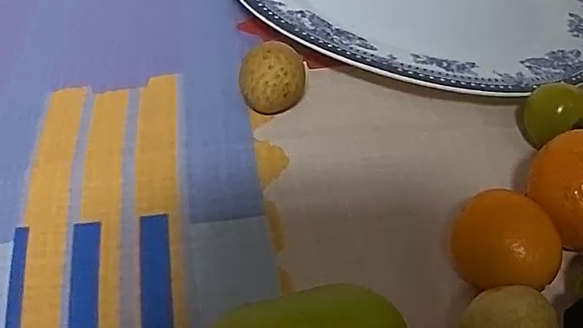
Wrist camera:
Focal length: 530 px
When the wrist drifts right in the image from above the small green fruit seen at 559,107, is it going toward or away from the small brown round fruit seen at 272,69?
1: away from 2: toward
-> 1
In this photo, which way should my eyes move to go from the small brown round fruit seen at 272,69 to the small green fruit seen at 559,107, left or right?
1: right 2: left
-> 1
